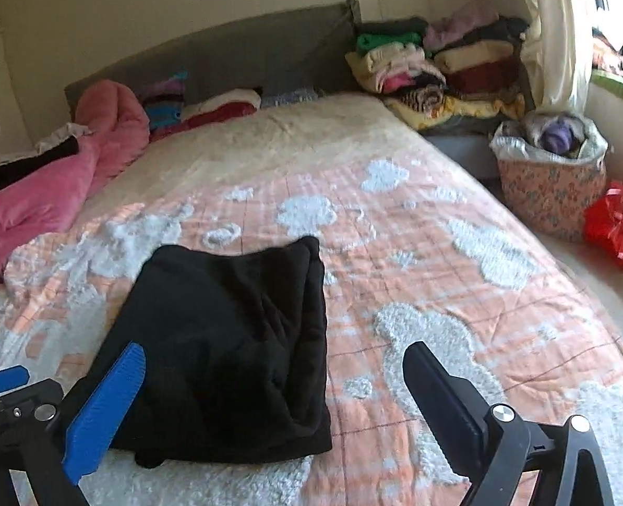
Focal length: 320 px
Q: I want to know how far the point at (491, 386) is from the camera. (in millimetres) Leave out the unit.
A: 206
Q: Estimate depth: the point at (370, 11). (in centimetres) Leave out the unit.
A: 169.2
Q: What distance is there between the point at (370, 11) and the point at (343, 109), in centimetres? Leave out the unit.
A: 118.2
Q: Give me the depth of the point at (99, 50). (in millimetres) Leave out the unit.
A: 1637
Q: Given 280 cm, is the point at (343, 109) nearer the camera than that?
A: yes
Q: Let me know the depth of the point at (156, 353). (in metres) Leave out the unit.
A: 0.212
